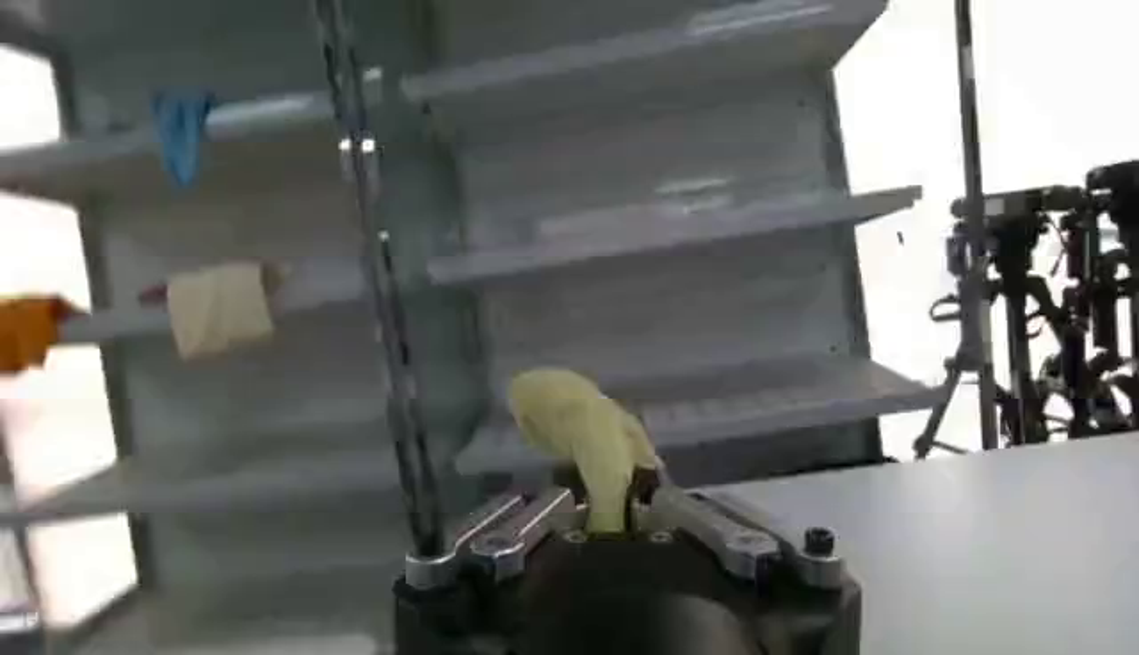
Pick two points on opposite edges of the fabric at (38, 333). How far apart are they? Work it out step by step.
Real span ≈ 13.0 cm
Opposite edges: (38, 298), (38, 365)
Apparent span = 365 - 298 = 67 px
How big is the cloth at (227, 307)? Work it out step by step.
Real span ≈ 18.3 cm
Opposite edges: (172, 320), (265, 299)
Apparent span = sqrt((265 - 172)^2 + (320 - 299)^2) = 95 px
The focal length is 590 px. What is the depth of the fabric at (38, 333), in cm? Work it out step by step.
Distance from the camera = focal length * real span / apparent span = 590 * 13.0 / 67 = 114.5 cm
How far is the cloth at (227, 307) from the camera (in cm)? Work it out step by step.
Distance from the camera = focal length * real span / apparent span = 590 * 18.3 / 95 = 113.7 cm
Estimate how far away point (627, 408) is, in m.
1.237
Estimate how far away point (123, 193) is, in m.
1.384
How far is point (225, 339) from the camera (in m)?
1.088
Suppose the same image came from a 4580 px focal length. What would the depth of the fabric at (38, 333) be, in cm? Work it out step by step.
Distance from the camera = focal length * real span / apparent span = 4580 * 13.0 / 67 = 888.7 cm
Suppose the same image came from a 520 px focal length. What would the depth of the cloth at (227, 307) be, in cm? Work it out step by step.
Distance from the camera = focal length * real span / apparent span = 520 * 18.3 / 95 = 100.2 cm
